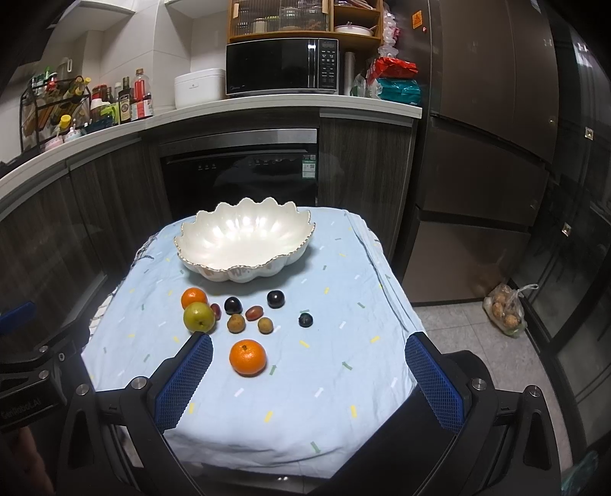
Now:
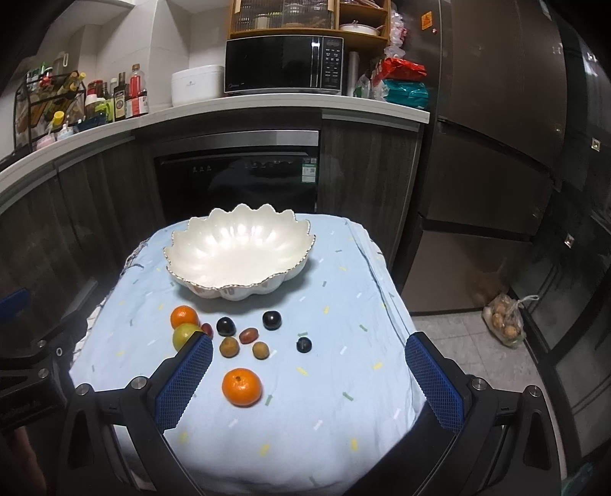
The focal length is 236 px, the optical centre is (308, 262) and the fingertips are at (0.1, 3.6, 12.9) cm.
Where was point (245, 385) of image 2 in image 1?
[251, 354]
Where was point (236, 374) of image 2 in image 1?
[242, 343]
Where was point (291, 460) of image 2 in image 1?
[294, 426]
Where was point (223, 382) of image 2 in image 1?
[230, 352]
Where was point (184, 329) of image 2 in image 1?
[194, 306]
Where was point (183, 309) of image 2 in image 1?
[194, 291]
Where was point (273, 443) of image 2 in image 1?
[277, 410]
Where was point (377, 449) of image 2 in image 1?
[376, 416]
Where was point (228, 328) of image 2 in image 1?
[235, 307]
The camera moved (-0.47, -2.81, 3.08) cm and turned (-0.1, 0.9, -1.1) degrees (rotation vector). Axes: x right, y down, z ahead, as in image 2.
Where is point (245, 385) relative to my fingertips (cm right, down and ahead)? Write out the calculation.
In image 1: (251, 354)
Lens distortion: too large to triangulate
Estimated depth ≈ 22.4 cm
Right of the camera ≈ -6.9 cm
Down from the camera ≈ 13.4 cm
Offset = (right, down, depth) − fingertips = (-6.9, 13.4, 22.4) − (0.1, 3.6, 12.9) = (-7.0, 9.8, 9.5) cm
Between the fingers? no
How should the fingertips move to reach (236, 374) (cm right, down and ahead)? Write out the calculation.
In image 1: (242, 343)
Lens distortion: too large to triangulate
Estimated depth ≈ 23.4 cm
Right of the camera ≈ -8.2 cm
Down from the camera ≈ 12.5 cm
Offset = (right, down, depth) − fingertips = (-8.2, 12.5, 23.4) − (0.1, 3.6, 12.9) = (-8.3, 8.9, 10.5) cm
Between the fingers? no
